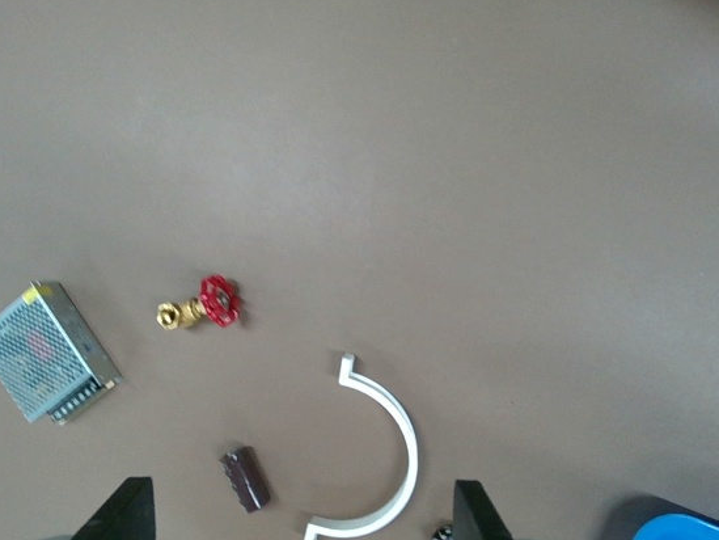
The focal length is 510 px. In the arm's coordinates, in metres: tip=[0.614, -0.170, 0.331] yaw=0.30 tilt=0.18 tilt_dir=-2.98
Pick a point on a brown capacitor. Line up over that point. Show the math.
Brown capacitor: at (242, 469)
Where the gripper would land: (386, 355)
Offset right in the picture ≈ -0.144 m
Offset up in the picture ≈ -0.114 m
Picture right, in the arm's axes = (cos(yaw), sin(yaw)) = (cos(0.30), sin(0.30)) = (0.955, 0.296)
Picture up, in the arm's axes = (-sin(yaw), cos(yaw)) = (-0.296, 0.955)
Move = offset right · picture right + offset up · picture up = -0.144 · (0.955, 0.296) + (-0.114) · (-0.296, 0.955) = (-0.104, -0.151) m
New position = tip + move = (0.614, -0.170) + (-0.104, -0.151) = (0.510, -0.321) m
Length of the move = √((-0.104)² + (-0.151)²) = 0.183 m
Lined up before the move (within 0.02 m)? 0.183 ≥ 0.02, so no
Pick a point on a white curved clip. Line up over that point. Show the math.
White curved clip: at (341, 528)
Where the gripper would land: (386, 355)
Offset right in the picture ≈ -0.046 m
Offset up in the picture ≈ -0.172 m
Picture right, in the arm's axes = (cos(yaw), sin(yaw)) = (cos(0.30), sin(0.30)) = (0.955, 0.296)
Picture up, in the arm's axes = (-sin(yaw), cos(yaw)) = (-0.296, 0.955)
Move = offset right · picture right + offset up · picture up = -0.046 · (0.955, 0.296) + (-0.172) · (-0.296, 0.955) = (0.007, -0.178) m
New position = tip + move = (0.614, -0.170) + (0.007, -0.178) = (0.621, -0.348) m
Length of the move = √(0.007² + (-0.178)²) = 0.178 m
Lined up before the move (within 0.02 m)? 0.178 ≥ 0.02, so no
